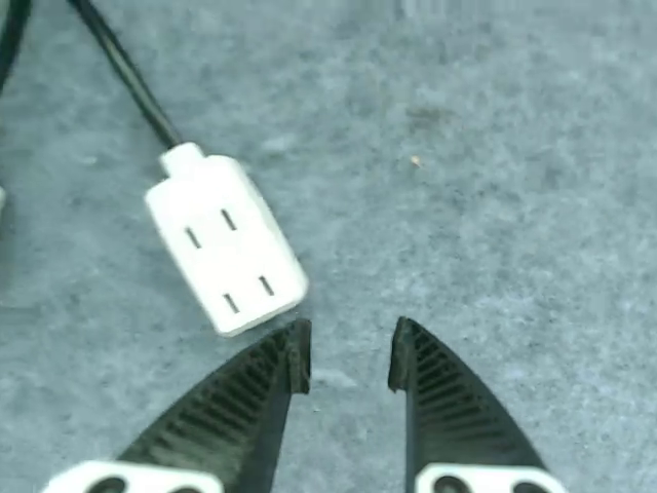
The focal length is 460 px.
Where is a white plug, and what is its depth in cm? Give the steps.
Location: (220, 231)
Opposite edges: (173, 149), (269, 318)
Span in pixels = √((269 − 173)² + (318 − 149)²) = 194 px
True span ≈ 5.7 cm
Distance from the camera = focal length × true span ÷ span in pixels = 460 × 5.7 ÷ 194 = 13.5 cm
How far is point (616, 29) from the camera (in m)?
0.138
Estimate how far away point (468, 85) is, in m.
0.142
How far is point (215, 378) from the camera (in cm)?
10.0
